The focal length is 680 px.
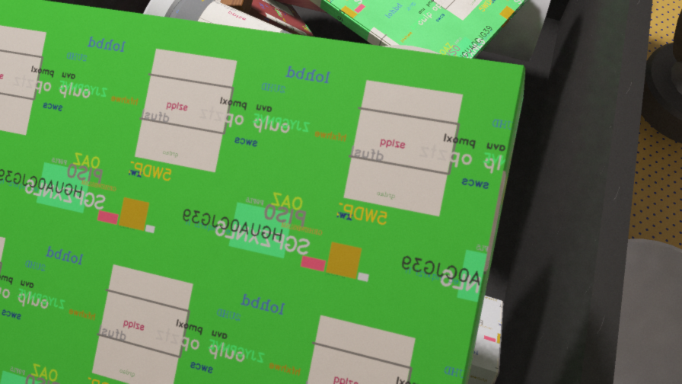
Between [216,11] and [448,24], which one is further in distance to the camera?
[448,24]

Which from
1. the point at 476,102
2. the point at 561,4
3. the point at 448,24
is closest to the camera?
the point at 476,102

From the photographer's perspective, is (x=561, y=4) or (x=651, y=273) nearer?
(x=651, y=273)

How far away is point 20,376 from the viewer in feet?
0.90

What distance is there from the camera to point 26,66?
283 millimetres

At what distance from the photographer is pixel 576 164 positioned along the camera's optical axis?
1.408ft

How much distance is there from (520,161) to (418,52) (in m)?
0.40

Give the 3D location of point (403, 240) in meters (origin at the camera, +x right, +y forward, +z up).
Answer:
(0.022, 0.240, -0.017)

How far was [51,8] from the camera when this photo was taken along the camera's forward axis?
11.07 inches

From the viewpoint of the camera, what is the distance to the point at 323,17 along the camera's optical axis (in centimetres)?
69.2

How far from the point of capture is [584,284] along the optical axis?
1.089 ft

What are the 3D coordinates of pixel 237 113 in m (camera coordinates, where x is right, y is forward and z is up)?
(-0.040, 0.258, 0.030)

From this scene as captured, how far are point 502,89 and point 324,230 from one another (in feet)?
0.26

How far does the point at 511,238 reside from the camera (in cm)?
57.4

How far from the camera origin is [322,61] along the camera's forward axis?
0.823ft

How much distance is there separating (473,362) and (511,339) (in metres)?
0.15

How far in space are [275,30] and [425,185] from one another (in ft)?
0.75

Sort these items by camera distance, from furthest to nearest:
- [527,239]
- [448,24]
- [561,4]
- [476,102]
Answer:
[561,4], [527,239], [448,24], [476,102]

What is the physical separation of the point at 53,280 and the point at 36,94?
0.253ft

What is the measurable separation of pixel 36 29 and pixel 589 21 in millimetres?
413

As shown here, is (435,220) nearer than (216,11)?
Yes

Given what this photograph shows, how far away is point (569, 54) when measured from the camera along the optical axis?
581 millimetres

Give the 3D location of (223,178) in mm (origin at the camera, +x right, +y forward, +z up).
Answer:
(-45, 258, 5)
